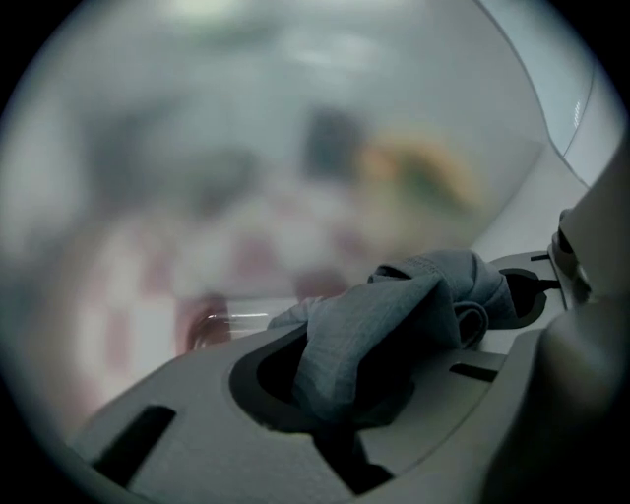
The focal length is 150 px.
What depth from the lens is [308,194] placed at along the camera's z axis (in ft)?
0.75

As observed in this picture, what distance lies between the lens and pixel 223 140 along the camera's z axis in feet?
0.57

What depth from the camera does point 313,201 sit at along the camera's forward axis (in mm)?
233

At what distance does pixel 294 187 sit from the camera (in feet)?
0.73

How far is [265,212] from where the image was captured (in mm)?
234

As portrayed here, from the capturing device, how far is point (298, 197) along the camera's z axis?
0.23 m
